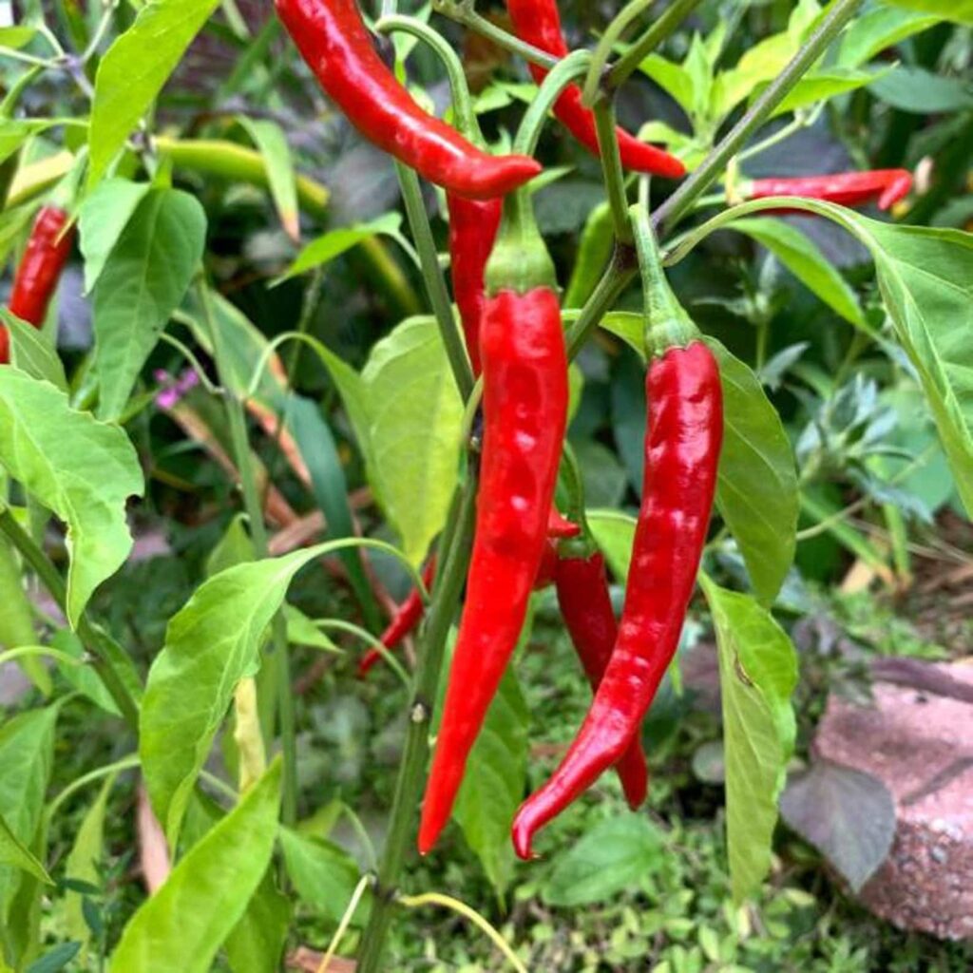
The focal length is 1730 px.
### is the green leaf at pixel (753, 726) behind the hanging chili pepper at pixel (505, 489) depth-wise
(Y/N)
Y

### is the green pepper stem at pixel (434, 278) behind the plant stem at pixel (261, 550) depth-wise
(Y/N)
N

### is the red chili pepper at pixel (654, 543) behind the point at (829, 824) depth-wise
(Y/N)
N

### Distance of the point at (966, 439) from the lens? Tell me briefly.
The distance between the lens and the point at (966, 439) is 316 millimetres.

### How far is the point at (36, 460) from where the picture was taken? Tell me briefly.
The distance from the camera to the point at (36, 460) is 345 millimetres.

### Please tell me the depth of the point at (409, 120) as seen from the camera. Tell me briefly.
From the viewpoint of this photo, the point at (409, 120) is 325 millimetres away.

